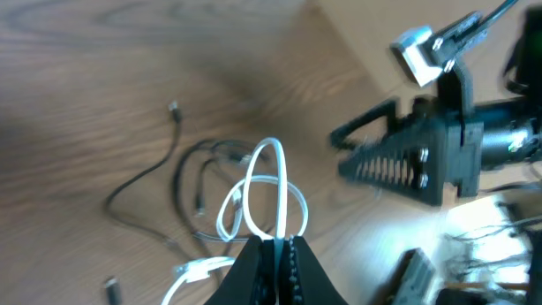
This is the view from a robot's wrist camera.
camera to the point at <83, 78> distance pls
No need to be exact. Somewhere near 0.38 meters.
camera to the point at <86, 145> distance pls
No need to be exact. Somewhere near 0.35 meters.
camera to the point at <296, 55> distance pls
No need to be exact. Somewhere near 0.70 meters.
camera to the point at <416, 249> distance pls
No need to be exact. Somewhere near 0.60 meters.
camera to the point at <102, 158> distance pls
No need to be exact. Somewhere near 0.35 meters.
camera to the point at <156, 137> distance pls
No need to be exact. Somewhere near 0.40 meters.
